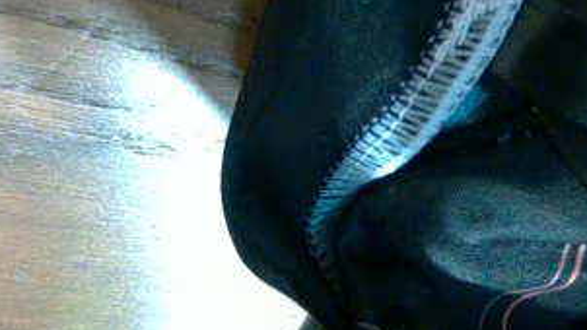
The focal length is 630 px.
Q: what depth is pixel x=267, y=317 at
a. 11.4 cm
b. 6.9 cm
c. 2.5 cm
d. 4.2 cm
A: a
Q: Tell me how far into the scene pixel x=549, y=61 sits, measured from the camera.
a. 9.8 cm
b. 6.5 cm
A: b
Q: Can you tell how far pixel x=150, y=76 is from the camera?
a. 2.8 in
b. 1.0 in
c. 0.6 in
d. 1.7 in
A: a
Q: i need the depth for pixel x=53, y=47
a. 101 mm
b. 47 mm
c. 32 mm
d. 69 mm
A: d
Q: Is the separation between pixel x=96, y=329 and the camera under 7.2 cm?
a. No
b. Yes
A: a
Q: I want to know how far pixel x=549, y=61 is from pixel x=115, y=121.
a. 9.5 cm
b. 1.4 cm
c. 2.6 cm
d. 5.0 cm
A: d
